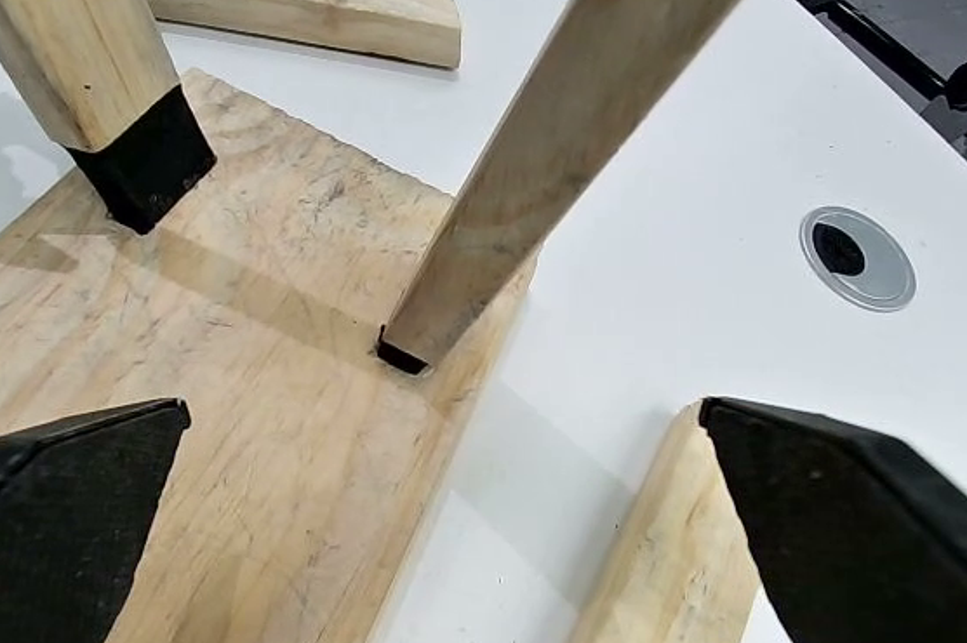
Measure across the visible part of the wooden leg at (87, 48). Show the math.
True size ≈ 3.7 cm
Edges: (21, 92), (148, 9)
Size in pixels = √((148 − 21)² + (92 − 9)²) = 152 px
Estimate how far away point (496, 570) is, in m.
0.159
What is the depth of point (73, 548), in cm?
7.0
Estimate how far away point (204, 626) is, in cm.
12.0
